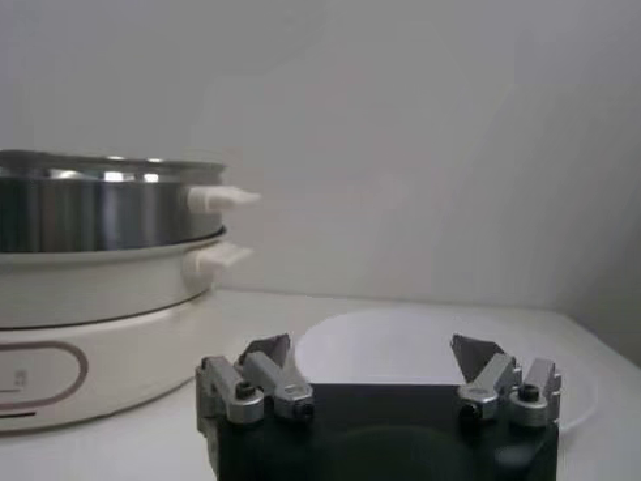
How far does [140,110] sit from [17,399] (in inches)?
21.47

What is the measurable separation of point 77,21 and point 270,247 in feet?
1.626

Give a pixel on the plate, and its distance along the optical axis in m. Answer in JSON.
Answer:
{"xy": [424, 347], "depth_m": 0.542}

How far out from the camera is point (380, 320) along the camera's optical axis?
1.914 ft

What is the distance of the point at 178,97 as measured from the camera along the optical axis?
74.9 centimetres

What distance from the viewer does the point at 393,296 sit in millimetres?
771

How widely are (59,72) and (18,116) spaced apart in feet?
0.356

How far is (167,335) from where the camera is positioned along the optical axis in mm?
399

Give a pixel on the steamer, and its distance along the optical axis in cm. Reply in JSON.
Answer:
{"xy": [60, 288], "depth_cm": 34.2}

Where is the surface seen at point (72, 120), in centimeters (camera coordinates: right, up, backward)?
(-42.9, 20.8, -77.3)

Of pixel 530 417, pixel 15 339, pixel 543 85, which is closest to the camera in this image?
pixel 530 417

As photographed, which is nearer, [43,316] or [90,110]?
[43,316]

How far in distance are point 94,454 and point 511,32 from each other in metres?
0.778

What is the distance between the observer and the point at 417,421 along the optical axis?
14.0 cm

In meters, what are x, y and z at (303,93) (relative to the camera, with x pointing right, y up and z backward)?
(-0.027, 0.248, -0.727)

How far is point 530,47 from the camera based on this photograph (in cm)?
67.8

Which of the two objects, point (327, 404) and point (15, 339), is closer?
point (327, 404)

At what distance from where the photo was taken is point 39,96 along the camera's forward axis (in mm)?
771

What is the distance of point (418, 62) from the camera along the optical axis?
0.700 metres
